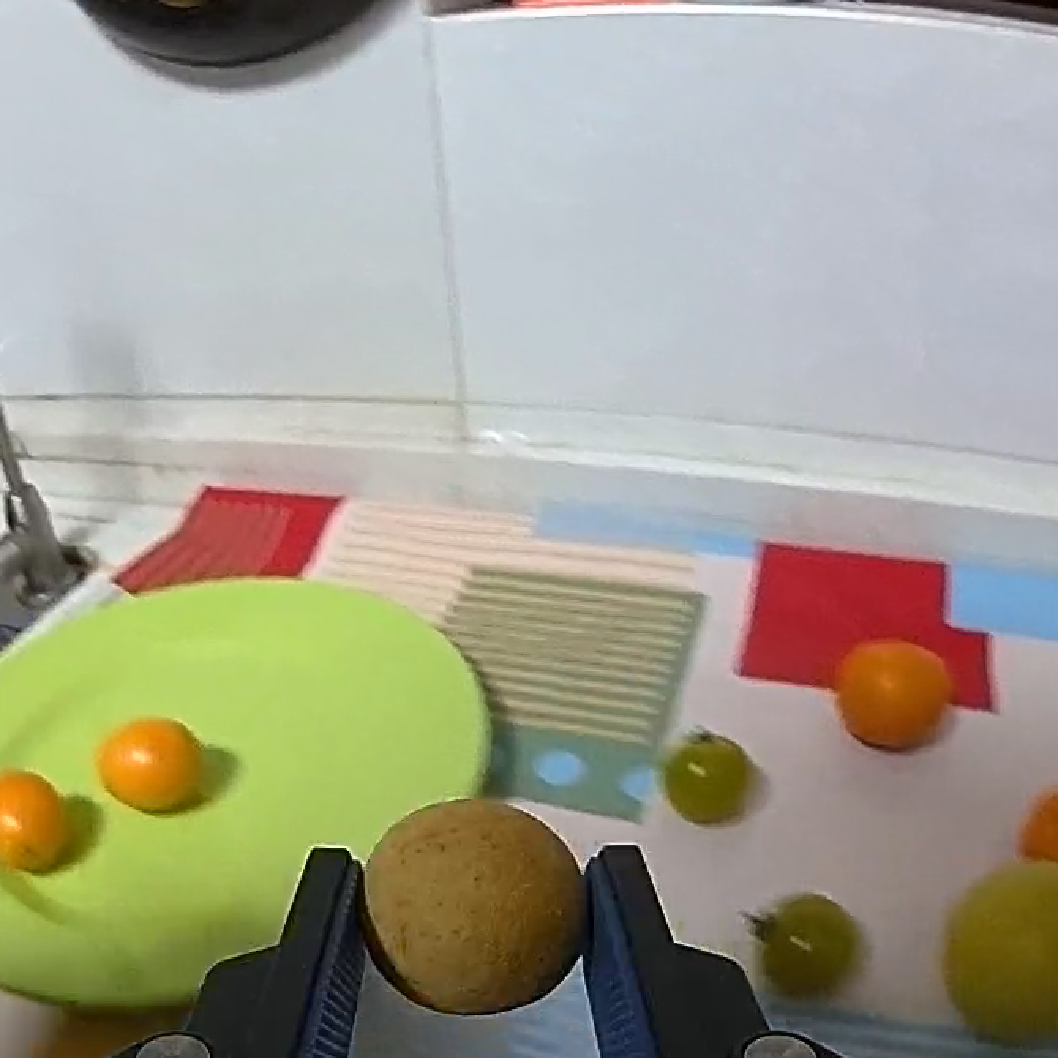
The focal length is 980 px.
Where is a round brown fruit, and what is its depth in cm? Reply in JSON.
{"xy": [471, 910], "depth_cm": 10.5}
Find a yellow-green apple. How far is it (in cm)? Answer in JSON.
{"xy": [1028, 945], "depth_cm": 20.3}
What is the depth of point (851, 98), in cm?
32.6
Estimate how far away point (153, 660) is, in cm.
39.4
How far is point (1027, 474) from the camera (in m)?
0.38
